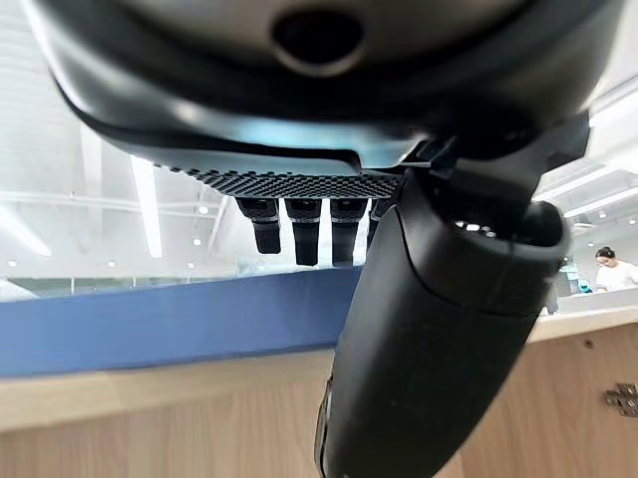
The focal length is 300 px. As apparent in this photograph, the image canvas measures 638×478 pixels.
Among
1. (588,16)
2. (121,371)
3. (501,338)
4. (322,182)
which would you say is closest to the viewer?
(588,16)

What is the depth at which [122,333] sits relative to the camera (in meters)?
0.128

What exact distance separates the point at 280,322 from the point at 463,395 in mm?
81

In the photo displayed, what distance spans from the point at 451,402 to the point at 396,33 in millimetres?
71

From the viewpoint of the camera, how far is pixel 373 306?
2.69 inches

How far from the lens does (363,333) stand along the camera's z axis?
0.072 m

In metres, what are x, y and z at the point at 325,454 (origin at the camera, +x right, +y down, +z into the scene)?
(-0.002, 0.063, 0.093)

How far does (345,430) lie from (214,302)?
3.17 inches

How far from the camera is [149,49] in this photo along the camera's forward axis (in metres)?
0.043

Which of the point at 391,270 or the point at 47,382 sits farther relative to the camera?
the point at 47,382

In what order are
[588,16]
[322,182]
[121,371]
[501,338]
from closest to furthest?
1. [588,16]
2. [501,338]
3. [322,182]
4. [121,371]

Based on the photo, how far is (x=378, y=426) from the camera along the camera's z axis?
7.5cm

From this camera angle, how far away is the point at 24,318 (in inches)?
5.09

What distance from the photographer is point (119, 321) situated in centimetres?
12.9

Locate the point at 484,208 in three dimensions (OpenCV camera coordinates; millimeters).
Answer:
(29, -8, 57)

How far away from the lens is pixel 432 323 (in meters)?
0.061

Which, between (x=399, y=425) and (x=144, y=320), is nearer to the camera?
(x=399, y=425)

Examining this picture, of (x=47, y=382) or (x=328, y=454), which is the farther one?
(x=47, y=382)

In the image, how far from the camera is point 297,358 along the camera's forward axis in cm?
13.6

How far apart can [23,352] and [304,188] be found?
0.139m

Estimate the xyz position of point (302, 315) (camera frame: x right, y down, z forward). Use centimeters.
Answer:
(-1.3, 2.7, 12.8)

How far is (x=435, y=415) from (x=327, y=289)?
0.068 meters

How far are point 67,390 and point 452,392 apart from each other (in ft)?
0.531
